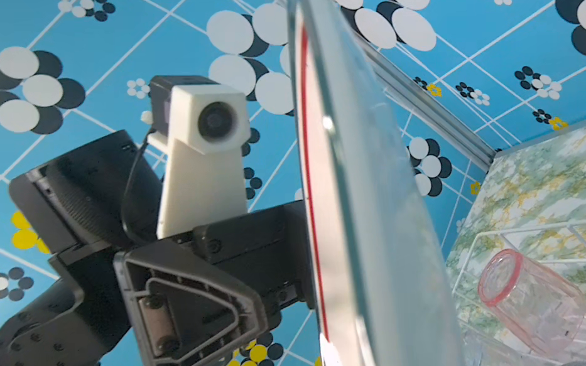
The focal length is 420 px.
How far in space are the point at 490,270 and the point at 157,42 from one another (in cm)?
69.9

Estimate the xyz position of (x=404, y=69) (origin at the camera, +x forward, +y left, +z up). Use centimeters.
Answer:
(87.2, -23.4, 22.6)

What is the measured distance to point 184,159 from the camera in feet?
0.878

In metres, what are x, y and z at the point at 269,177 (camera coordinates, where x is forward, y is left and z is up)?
(0.871, 0.032, 0.009)

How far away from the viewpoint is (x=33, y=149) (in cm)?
83.5

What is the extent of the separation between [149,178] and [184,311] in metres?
0.125

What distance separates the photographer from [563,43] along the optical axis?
54.0cm

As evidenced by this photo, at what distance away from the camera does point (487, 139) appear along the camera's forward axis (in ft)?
2.879

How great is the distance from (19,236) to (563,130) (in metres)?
0.892

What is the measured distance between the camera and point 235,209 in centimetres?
29.2

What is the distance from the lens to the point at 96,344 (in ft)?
1.143

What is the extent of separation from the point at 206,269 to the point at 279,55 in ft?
2.370

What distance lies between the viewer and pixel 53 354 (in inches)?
14.01

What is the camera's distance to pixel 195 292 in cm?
23.0

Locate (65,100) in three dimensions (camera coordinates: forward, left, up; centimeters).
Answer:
(84.7, 33.0, 12.1)

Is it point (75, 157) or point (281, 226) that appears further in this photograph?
point (75, 157)

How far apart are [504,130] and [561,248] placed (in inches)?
15.37

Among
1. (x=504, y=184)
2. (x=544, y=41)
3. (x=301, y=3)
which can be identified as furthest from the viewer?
(x=504, y=184)

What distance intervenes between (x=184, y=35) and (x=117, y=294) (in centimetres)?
61.7

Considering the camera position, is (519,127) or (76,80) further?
(76,80)

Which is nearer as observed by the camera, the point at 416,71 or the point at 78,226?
the point at 78,226

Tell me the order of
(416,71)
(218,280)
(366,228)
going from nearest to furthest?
(366,228) → (218,280) → (416,71)

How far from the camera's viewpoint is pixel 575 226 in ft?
1.448
